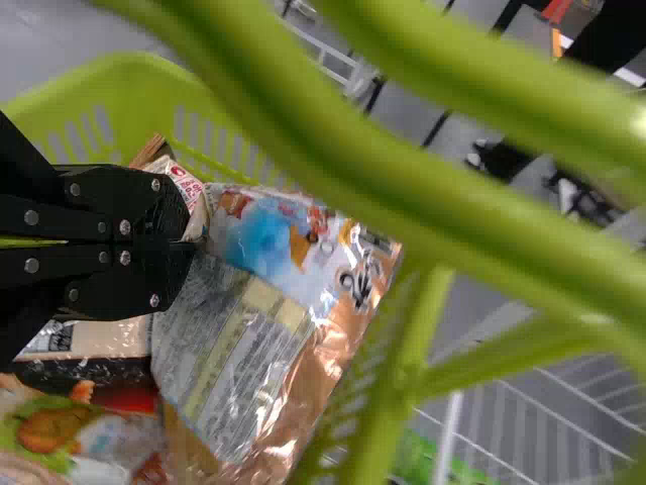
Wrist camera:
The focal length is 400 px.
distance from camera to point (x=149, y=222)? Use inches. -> I'd estimate 5 in.
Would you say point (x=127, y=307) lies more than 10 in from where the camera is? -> nope
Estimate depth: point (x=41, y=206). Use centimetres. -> Approximately 9 cm.
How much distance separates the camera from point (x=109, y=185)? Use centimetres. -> It's roughly 12 cm from the lens.
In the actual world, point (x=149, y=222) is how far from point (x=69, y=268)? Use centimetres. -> Somewhere around 4 cm.
